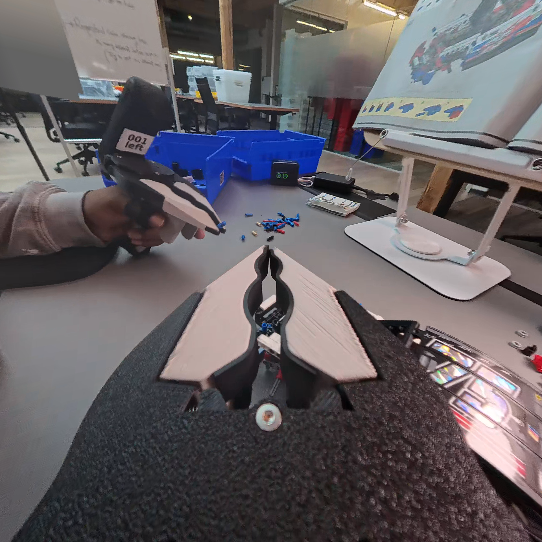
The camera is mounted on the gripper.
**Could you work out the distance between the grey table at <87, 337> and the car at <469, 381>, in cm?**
Close to 31.5 centimetres.

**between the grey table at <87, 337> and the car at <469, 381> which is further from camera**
The more distant is the grey table.

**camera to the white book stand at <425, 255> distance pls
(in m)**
Somewhere near 0.371 metres.

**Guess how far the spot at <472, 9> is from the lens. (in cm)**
Around 27.9 centimetres.

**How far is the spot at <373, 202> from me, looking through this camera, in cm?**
58.4 centimetres.

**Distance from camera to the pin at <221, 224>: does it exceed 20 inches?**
no

